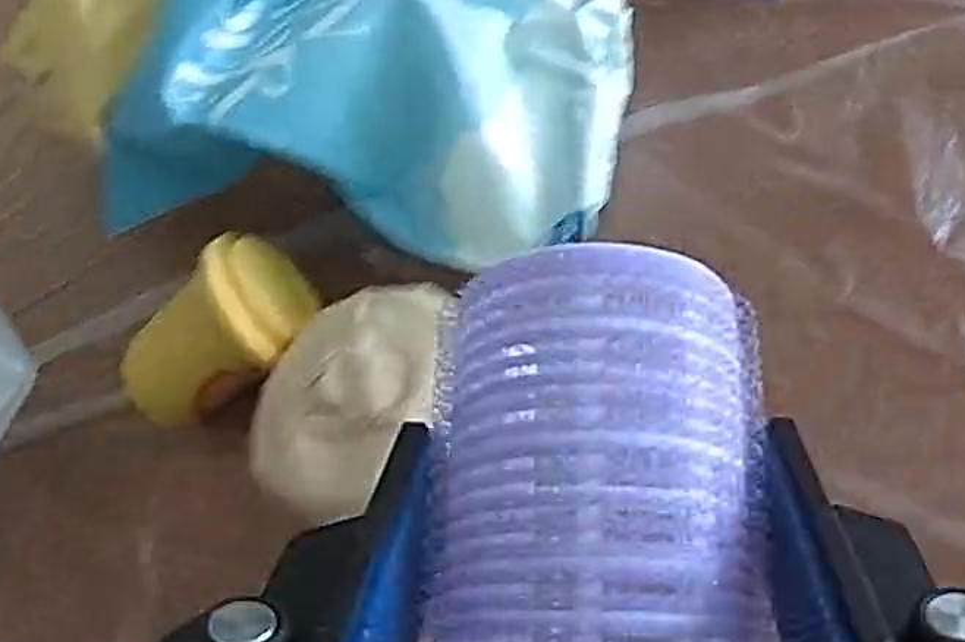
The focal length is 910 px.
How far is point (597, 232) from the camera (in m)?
0.19
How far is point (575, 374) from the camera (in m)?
0.10
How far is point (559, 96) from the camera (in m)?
0.18
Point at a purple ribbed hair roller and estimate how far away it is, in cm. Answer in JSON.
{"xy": [600, 538], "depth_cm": 8.7}
